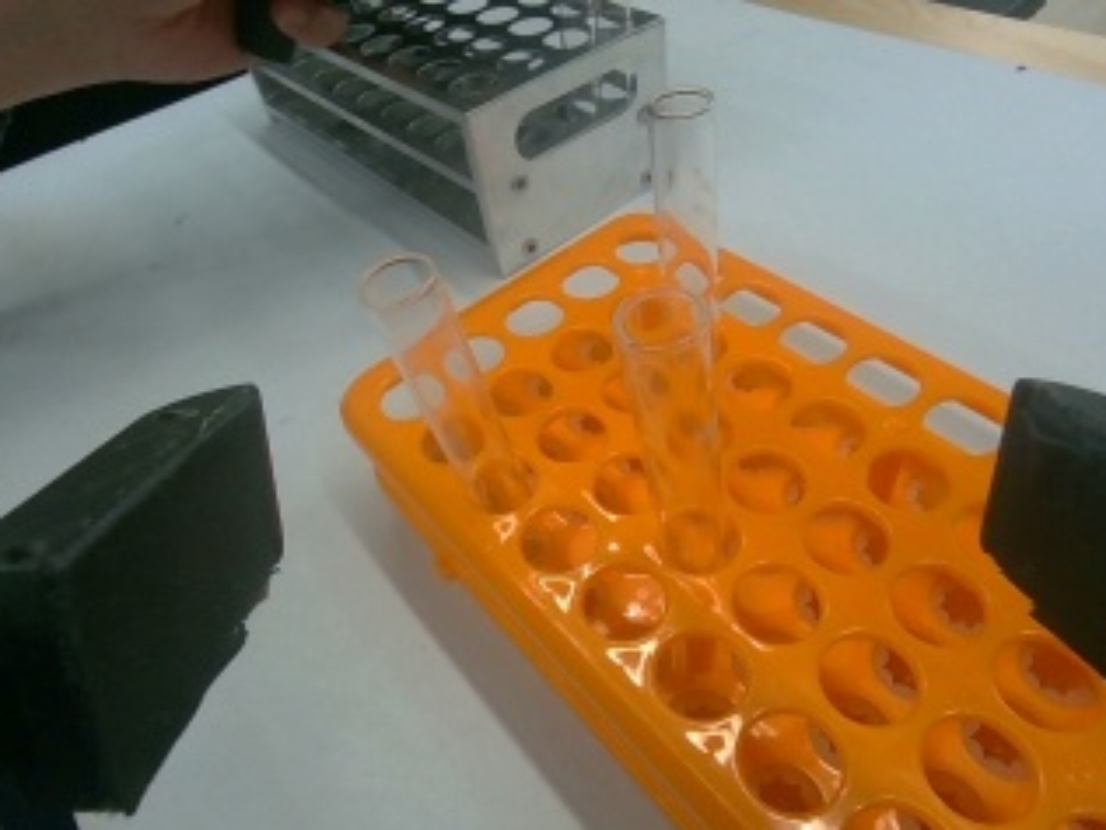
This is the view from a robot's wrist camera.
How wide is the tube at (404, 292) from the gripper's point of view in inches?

around 0.6 inches

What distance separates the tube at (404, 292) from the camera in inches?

around 5.3 inches

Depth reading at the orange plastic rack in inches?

around 5.7 inches

